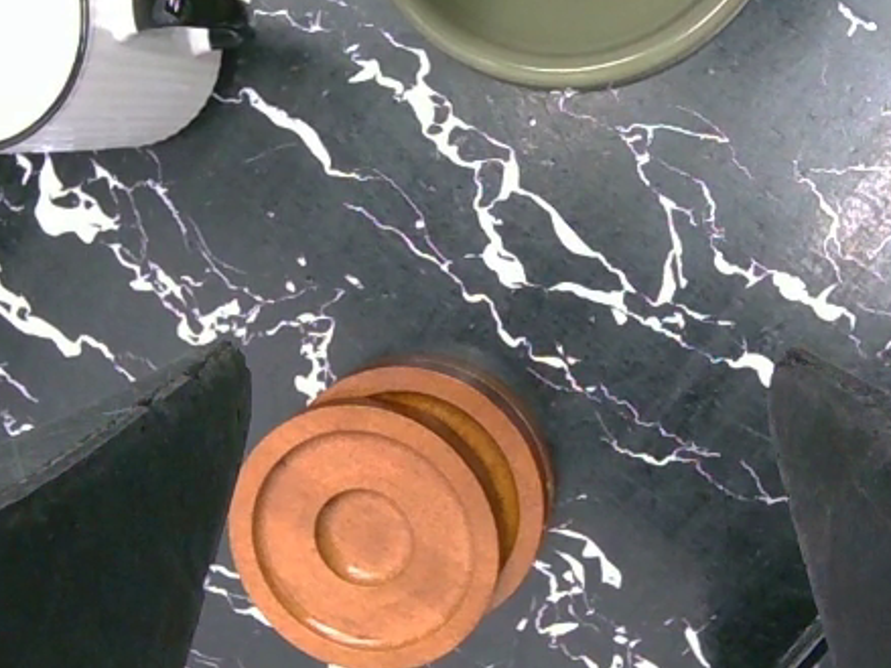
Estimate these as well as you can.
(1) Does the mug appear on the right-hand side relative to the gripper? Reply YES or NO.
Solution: NO
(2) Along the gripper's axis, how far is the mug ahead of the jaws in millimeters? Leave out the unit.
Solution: 142
